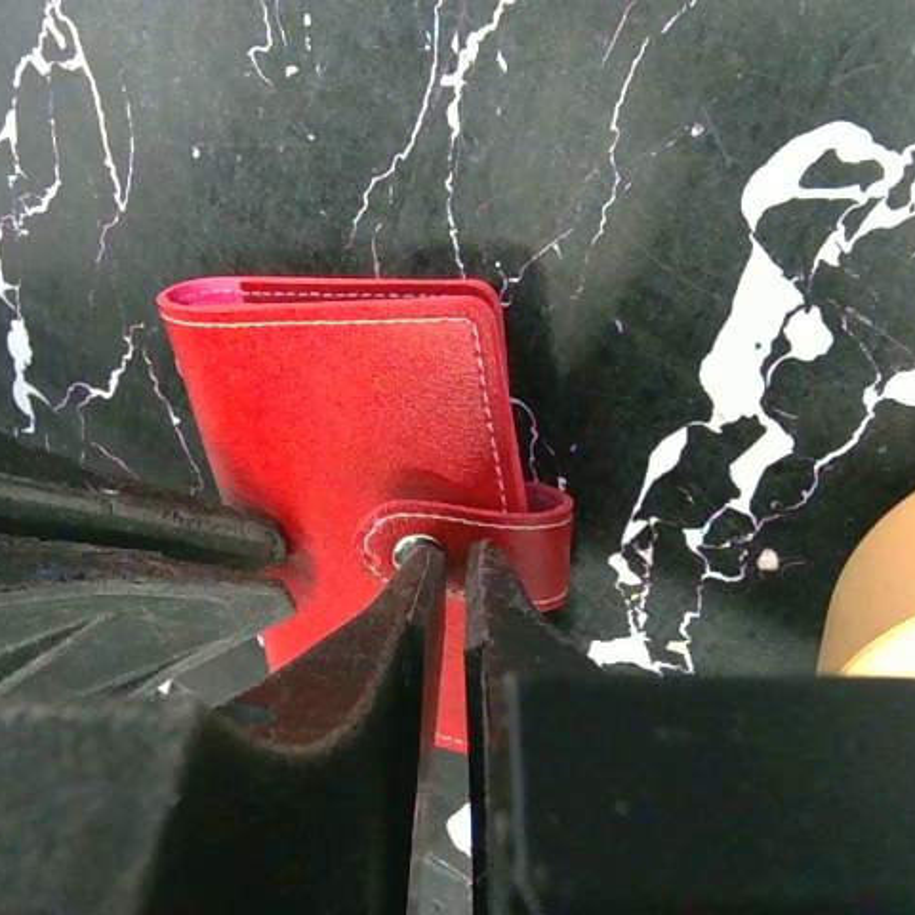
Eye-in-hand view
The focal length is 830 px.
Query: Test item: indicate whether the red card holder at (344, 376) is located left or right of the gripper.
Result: The red card holder at (344, 376)? left.
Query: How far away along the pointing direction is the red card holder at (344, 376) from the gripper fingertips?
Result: Something like 3 centimetres.
